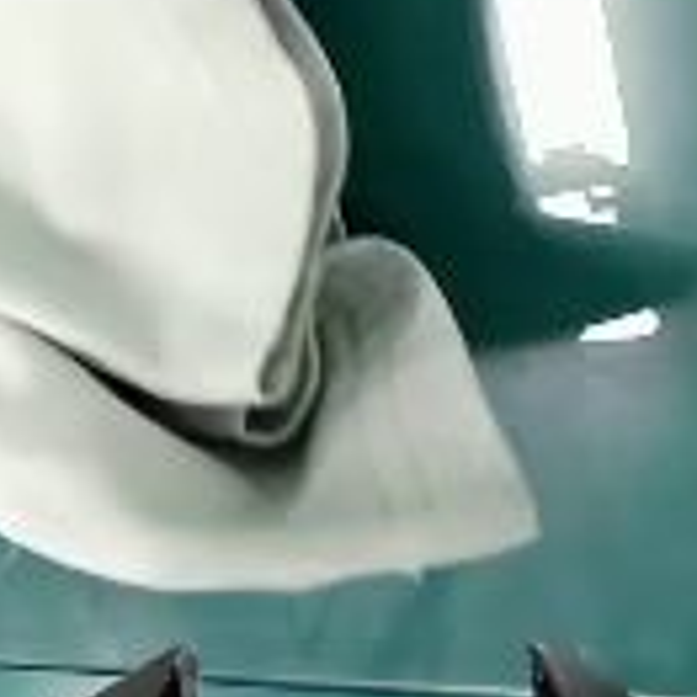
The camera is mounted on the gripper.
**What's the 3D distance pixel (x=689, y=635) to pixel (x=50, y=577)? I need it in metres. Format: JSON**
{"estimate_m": 0.172}

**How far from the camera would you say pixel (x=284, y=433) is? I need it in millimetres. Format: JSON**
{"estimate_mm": 219}

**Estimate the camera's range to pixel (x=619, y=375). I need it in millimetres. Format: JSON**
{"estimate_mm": 225}

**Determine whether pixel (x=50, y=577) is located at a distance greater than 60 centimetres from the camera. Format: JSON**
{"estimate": false}

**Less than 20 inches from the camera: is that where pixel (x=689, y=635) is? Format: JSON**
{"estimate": true}

